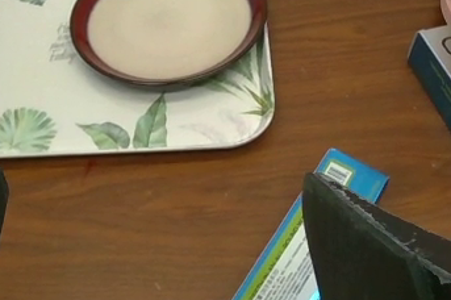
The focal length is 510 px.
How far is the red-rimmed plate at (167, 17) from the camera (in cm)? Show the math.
Physical size ≈ 20.1 cm
Edges: (71, 19), (264, 19)
Size in the image = 264 - 71 = 193 px
Depth = focal length * physical size / size in the image = 510 * 20.1 / 193 = 53.1 cm
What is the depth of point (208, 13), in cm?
53.7
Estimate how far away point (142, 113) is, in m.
0.480
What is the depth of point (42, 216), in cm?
43.4
